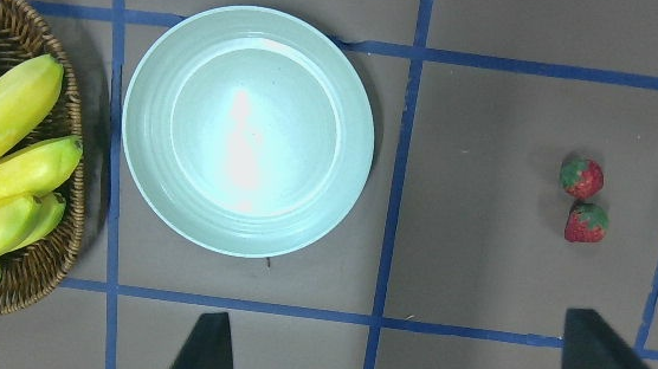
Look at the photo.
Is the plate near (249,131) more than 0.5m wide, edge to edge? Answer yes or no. No
